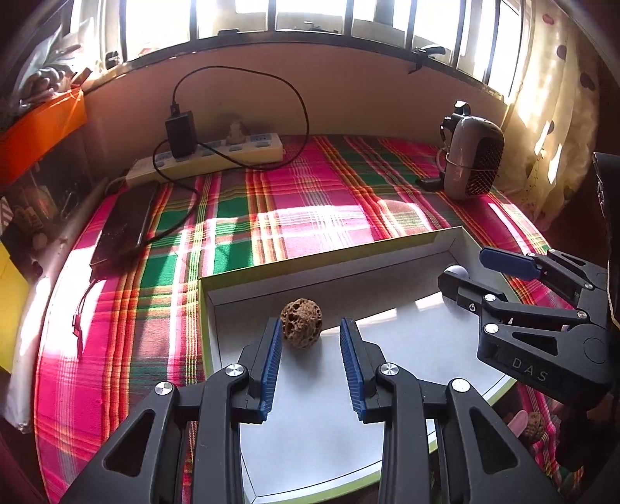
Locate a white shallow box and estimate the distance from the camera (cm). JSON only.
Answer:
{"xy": [271, 271], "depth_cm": 16.6}

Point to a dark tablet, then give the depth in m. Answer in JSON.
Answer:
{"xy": [124, 221], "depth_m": 0.221}

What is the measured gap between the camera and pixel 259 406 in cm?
6.6

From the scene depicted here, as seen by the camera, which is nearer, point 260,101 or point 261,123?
point 260,101

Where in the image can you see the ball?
(457, 271)

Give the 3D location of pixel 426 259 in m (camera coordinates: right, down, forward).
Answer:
(0.114, -0.004, 0.215)

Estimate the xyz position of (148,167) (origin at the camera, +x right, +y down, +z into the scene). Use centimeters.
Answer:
(-25.2, -14.9, 28.8)

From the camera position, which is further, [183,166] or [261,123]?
[261,123]

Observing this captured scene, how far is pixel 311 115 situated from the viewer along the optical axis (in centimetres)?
40.2

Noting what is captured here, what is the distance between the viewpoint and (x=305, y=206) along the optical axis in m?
0.260

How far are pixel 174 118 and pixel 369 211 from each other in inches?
11.90

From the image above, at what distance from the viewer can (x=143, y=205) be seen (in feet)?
0.788

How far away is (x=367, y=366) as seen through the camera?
0.080 metres

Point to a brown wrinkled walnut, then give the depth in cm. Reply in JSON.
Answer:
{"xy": [301, 325], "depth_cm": 14.2}

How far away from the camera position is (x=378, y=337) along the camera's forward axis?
0.538 feet

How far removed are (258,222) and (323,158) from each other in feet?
0.613

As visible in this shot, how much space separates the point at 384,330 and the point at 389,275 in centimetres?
5.3

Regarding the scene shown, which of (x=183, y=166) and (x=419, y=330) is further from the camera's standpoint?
(x=183, y=166)

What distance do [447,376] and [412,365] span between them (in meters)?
0.031

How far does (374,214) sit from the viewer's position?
26.1 centimetres

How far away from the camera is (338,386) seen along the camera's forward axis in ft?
0.460
